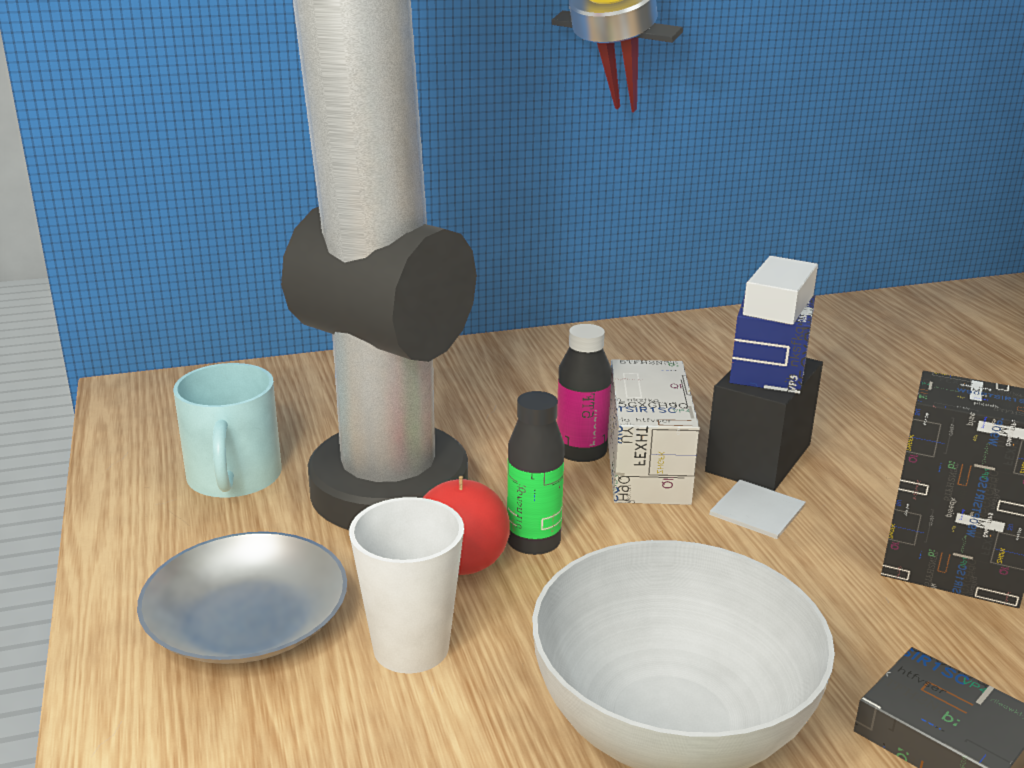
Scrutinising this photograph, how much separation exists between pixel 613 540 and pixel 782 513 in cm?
14.5

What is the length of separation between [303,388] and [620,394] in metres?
0.34

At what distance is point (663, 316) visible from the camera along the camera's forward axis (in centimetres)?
126.0

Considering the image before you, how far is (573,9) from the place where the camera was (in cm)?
99.5

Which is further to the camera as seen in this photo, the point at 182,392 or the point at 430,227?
the point at 182,392

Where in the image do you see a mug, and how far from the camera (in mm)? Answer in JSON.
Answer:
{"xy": [228, 429], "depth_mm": 884}

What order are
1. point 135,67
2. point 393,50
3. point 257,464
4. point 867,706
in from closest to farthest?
point 867,706, point 393,50, point 257,464, point 135,67

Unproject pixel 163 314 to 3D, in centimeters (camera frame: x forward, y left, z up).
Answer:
(109.9, 34.9, 7.0)

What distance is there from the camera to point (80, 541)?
2.800 feet

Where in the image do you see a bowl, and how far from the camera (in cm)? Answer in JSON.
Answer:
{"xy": [242, 597], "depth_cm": 78.8}

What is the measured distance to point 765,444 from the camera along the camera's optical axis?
91.3 cm

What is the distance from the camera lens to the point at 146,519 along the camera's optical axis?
2.892ft

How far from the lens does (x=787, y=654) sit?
69.2cm

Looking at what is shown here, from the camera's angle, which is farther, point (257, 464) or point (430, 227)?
point (257, 464)

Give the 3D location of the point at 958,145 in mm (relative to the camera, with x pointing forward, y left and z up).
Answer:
(1285, -523, 280)

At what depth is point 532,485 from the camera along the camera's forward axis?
2.680ft

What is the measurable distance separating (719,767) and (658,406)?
363 mm

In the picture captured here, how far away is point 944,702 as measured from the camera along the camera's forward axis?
669mm

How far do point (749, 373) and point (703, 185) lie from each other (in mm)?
367
